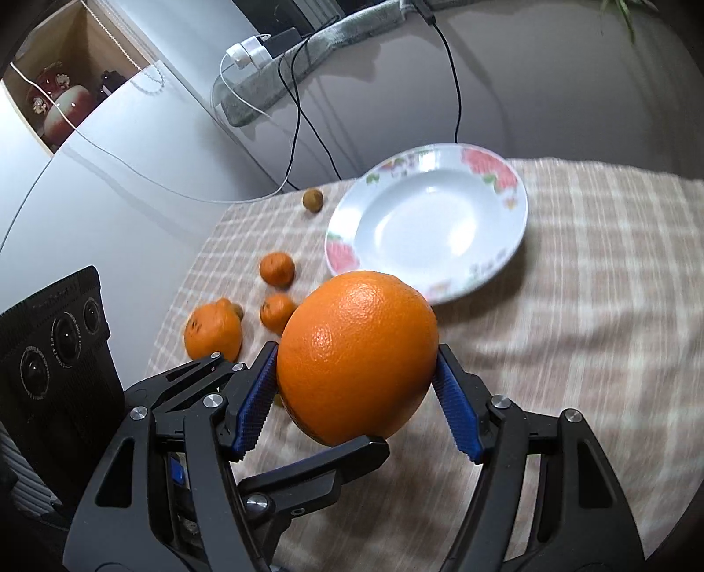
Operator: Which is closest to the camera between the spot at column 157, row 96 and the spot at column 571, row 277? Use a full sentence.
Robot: Comparing the spot at column 157, row 96 with the spot at column 571, row 277, the nearer to the camera is the spot at column 571, row 277.
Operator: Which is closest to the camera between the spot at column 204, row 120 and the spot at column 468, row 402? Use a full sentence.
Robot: Comparing the spot at column 204, row 120 with the spot at column 468, row 402, the nearer to the camera is the spot at column 468, row 402.
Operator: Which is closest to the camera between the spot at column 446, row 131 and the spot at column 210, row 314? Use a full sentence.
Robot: Comparing the spot at column 446, row 131 with the spot at column 210, row 314, the nearer to the camera is the spot at column 210, row 314.
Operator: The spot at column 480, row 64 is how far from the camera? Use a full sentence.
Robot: The range from the camera to the spot at column 480, row 64 is 9.8 in.
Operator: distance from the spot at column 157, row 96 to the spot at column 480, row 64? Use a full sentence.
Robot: distance from the spot at column 157, row 96 to the spot at column 480, row 64 is roughly 23.3 in
